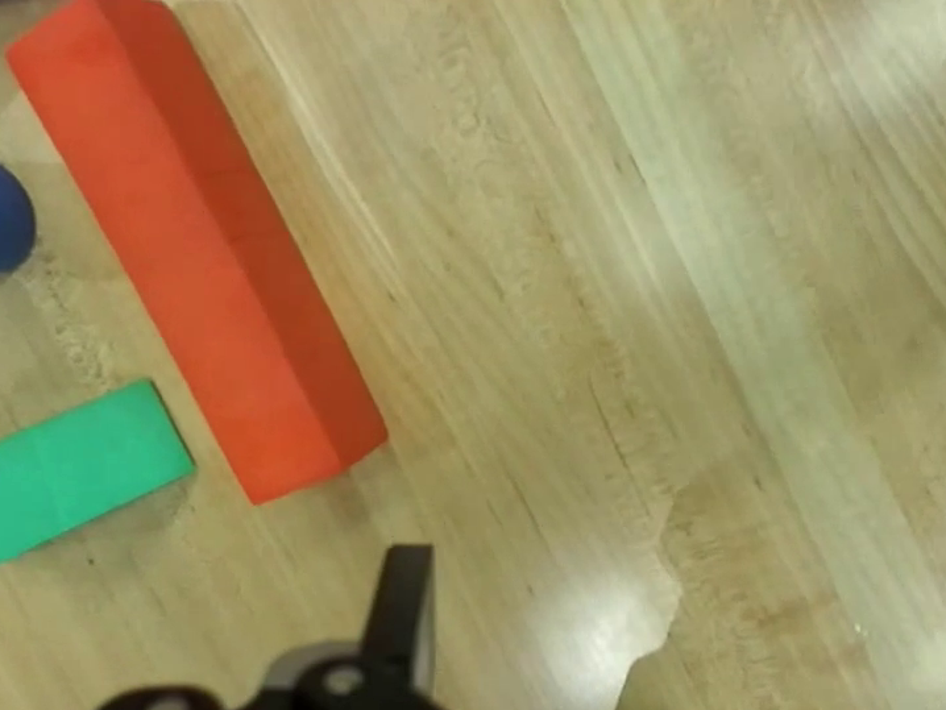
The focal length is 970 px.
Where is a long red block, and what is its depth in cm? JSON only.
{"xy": [107, 67], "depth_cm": 26.5}
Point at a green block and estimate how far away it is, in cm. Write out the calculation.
Location: (54, 476)
Endpoints: (41, 423), (87, 521)
Size in pixels = √((87 - 41)² + (521 - 423)²) = 108 px
Actual size ≈ 3.6 cm
Distance from the camera = focal length · actual size / size in pixels = 970 · 3.6 / 108 = 32.3 cm
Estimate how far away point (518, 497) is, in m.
0.317
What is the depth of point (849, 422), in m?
0.281
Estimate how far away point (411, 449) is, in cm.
32.3
